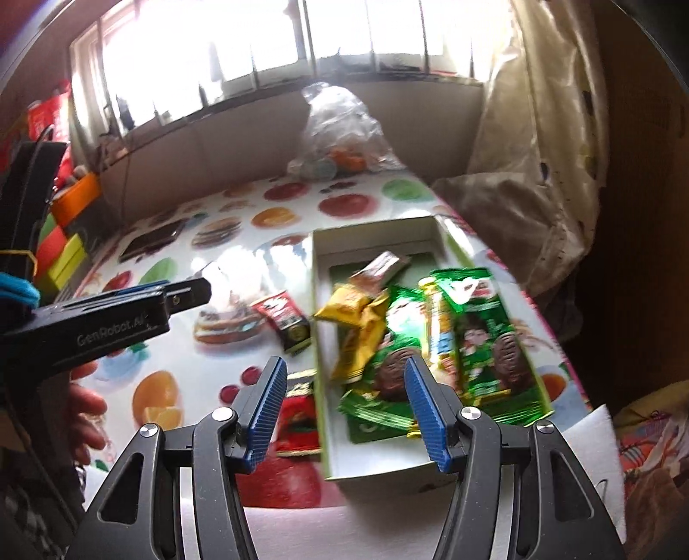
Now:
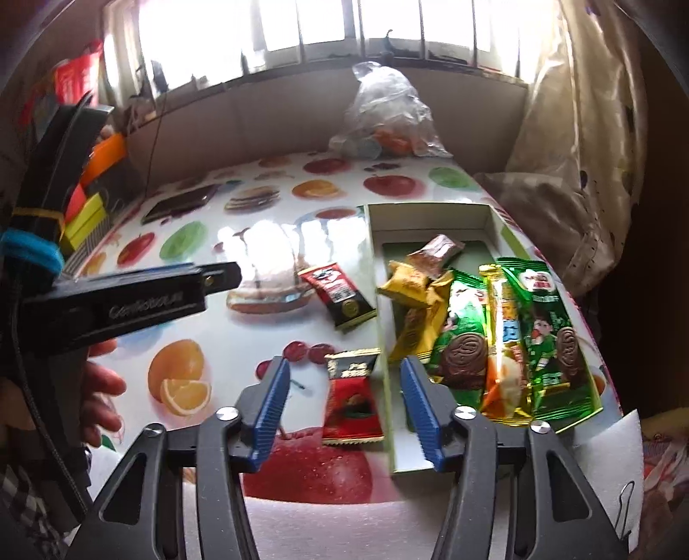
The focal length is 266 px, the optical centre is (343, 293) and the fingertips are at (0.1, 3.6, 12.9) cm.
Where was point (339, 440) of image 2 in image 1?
[289, 452]
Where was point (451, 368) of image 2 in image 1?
[386, 382]
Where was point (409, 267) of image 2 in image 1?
[347, 290]
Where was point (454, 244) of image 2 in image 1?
[398, 259]
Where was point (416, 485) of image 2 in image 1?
[356, 492]
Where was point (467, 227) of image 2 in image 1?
[415, 240]
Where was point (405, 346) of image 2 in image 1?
[344, 364]
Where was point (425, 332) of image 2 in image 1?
[358, 352]
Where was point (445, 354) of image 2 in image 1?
[380, 370]
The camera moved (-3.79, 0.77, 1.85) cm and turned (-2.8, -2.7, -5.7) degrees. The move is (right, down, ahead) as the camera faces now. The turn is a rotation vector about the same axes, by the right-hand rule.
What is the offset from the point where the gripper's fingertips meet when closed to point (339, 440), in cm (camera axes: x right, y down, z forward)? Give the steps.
Same point in image 1: (289, 452)
Lens distortion: too large to triangulate
Depth by eye ~ 14.8 cm
Right of the camera ~ -0.2 cm
Down from the camera ~ 9.2 cm
From the fingertips = (right, down, depth) - fingertips = (-0.2, 9.2, 14.8) - (0.1, 3.6, 12.9) = (-0.3, 5.6, 1.9) cm
Between the fingers? no
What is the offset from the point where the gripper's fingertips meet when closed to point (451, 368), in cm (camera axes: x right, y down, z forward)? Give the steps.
Same point in image 1: (386, 382)
Lens distortion: too large to triangulate
Depth by eye ~ 15.7 cm
Right of the camera ~ 7.0 cm
Down from the camera ~ 4.8 cm
From the fingertips = (right, down, depth) - fingertips = (7.0, 4.8, 15.7) - (0.1, 3.6, 12.9) = (6.9, 1.2, 2.8) cm
Between the fingers? no
